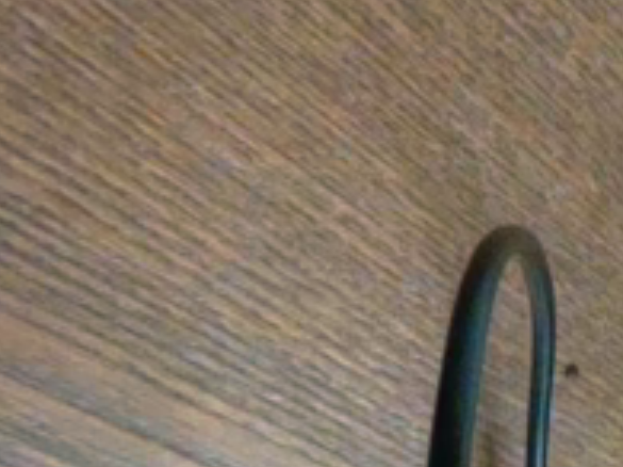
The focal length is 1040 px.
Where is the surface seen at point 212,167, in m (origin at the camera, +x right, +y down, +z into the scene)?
(-0.014, -0.009, 0.158)

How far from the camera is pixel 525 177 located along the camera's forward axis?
18.0 centimetres

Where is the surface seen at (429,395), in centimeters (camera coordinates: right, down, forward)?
(2.1, 2.8, 17.8)

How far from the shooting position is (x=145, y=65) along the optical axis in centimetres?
15.2

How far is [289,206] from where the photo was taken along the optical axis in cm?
16.3

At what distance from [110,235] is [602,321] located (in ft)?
0.304

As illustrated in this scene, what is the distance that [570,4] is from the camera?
0.584 feet

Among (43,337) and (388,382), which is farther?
(388,382)

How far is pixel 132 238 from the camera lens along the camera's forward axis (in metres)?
0.155

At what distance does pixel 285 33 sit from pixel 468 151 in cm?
3.7

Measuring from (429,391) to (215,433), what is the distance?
0.038 metres

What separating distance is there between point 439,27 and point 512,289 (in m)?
0.047

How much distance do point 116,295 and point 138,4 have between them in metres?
0.041

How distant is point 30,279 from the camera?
0.150 meters

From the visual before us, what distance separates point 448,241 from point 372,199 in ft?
0.053

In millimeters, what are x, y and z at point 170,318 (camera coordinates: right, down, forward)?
(-20, 13, 159)

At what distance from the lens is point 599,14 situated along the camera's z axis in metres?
0.181

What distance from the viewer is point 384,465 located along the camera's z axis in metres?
0.177

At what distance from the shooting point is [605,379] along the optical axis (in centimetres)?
19.4

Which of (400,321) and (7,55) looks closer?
(7,55)

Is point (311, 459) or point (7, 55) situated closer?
point (7, 55)
